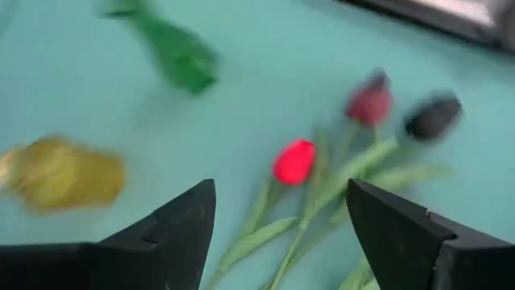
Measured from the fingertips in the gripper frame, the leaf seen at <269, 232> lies 0.004m left, 0.116m down and 0.116m forward.
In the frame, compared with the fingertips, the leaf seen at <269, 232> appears lower.
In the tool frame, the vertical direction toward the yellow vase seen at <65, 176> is down.
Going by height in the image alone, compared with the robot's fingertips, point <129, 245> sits lower.
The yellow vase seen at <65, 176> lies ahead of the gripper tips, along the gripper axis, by 0.113m.
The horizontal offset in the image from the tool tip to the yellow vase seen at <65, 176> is 0.189m left.
